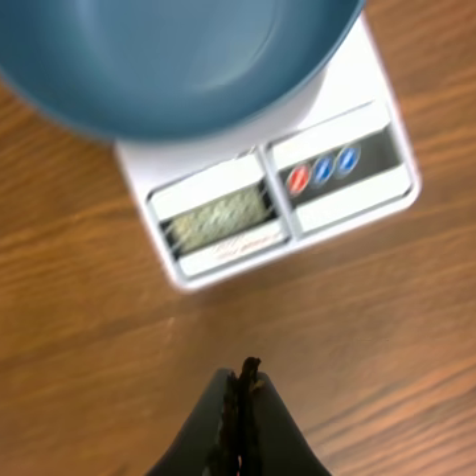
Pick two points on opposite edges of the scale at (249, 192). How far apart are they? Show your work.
Actual span ≈ 15.3 cm
Edges: (140, 210), (396, 107)
Span in pixels = √((396 - 140)² + (210 - 107)²) = 276 px
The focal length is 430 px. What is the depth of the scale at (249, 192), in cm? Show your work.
Depth = focal length · actual span / span in pixels = 430 · 15.3 / 276 = 23.8 cm
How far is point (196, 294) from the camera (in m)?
0.268
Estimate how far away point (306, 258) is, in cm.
26.2
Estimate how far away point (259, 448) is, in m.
0.063
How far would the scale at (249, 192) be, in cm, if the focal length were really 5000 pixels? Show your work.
Depth = focal length · actual span / span in pixels = 5000 · 15.3 / 276 = 277.2 cm
